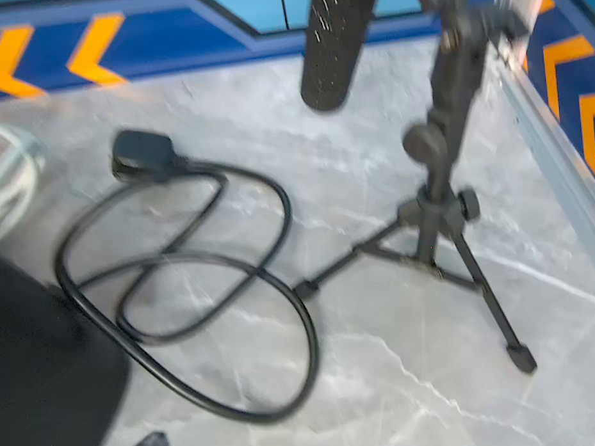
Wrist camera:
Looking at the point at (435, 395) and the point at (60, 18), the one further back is the point at (60, 18).
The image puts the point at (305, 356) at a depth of 12 in.
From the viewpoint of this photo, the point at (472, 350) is 11 in away.
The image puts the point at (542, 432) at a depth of 10 in.
